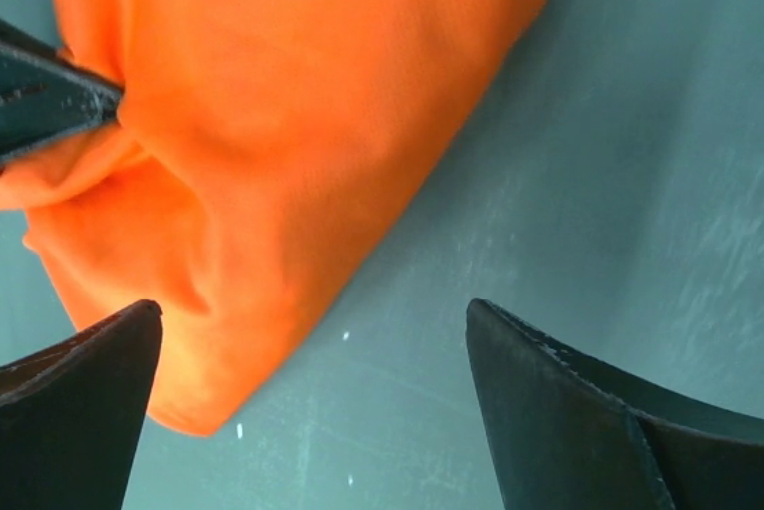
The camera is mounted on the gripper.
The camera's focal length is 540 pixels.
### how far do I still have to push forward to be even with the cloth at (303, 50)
6.0 cm

